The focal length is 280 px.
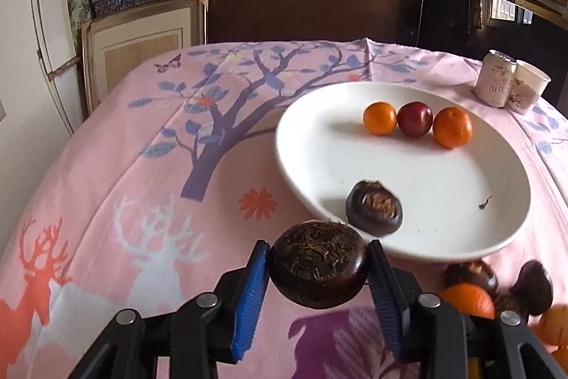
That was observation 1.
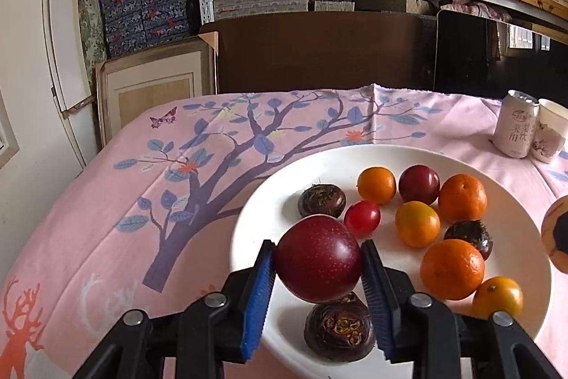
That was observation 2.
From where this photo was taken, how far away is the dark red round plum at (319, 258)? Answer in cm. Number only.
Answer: 10.3
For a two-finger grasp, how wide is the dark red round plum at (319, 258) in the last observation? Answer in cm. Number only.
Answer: 3.5
